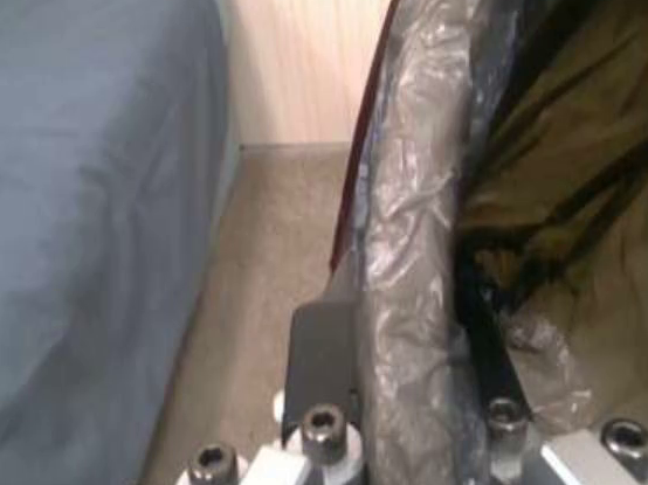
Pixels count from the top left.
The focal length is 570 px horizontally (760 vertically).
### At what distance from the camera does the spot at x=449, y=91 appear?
~11.0 cm.

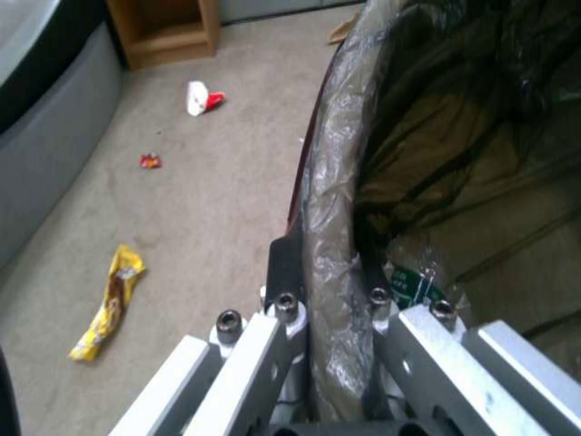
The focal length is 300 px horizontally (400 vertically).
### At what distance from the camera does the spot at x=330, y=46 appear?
~131.4 cm.

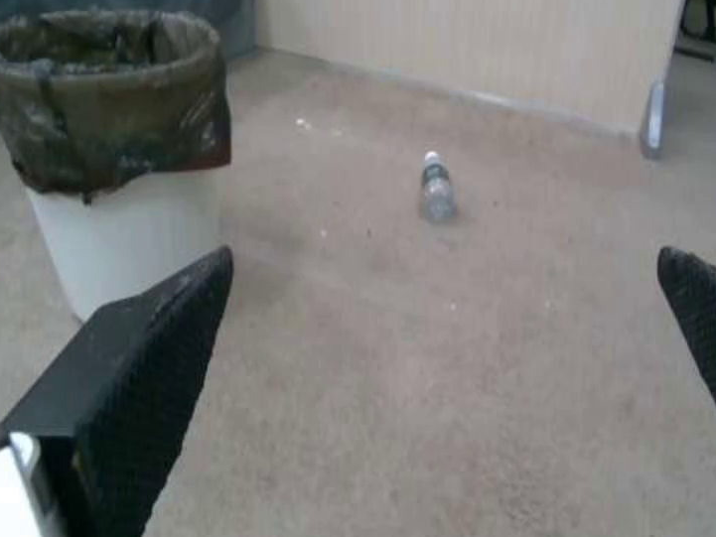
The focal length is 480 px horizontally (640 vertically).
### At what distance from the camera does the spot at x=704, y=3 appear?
~259.6 cm.

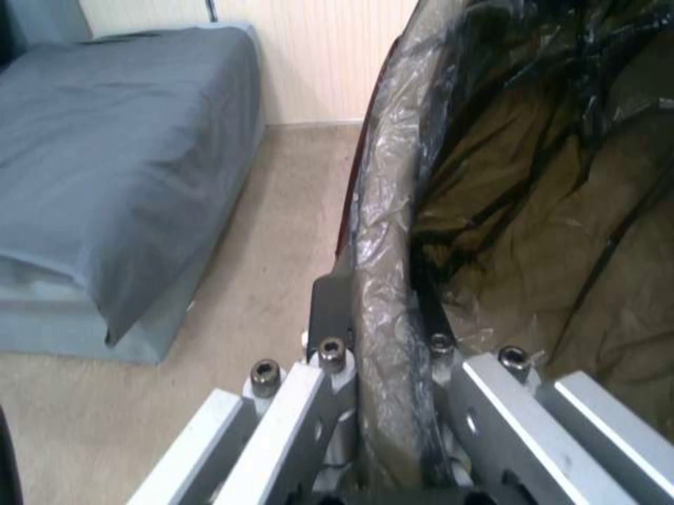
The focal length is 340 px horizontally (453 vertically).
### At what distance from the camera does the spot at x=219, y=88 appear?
~85.7 cm.

